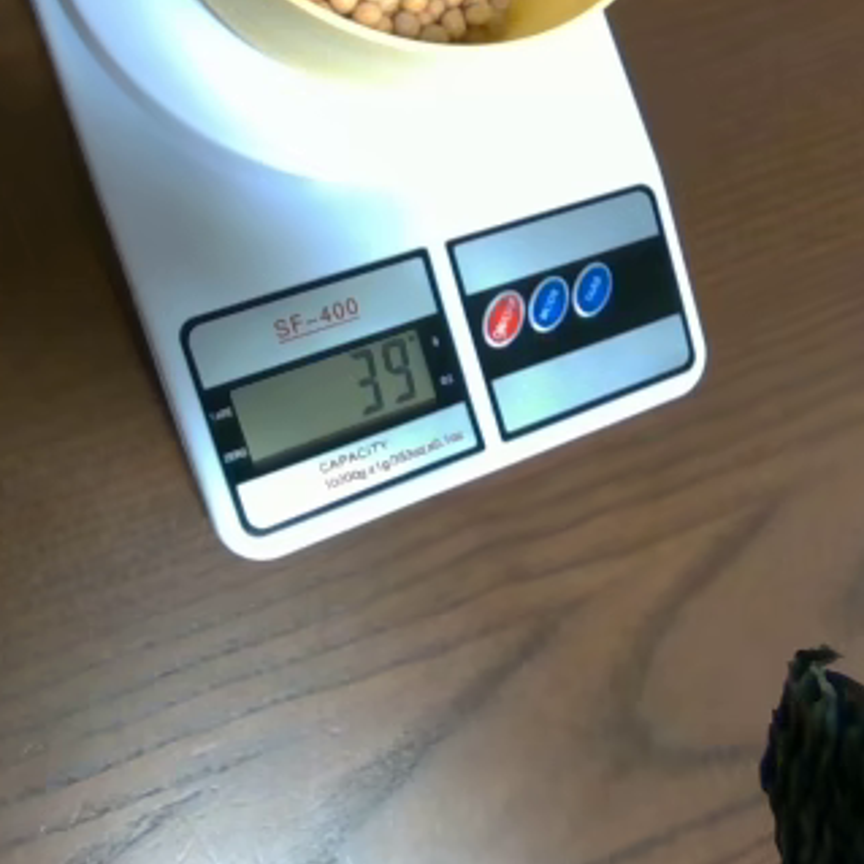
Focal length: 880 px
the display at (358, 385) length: 5.1 centimeters.
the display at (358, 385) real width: 1.8 centimeters.
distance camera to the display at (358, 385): 22.3 centimeters.
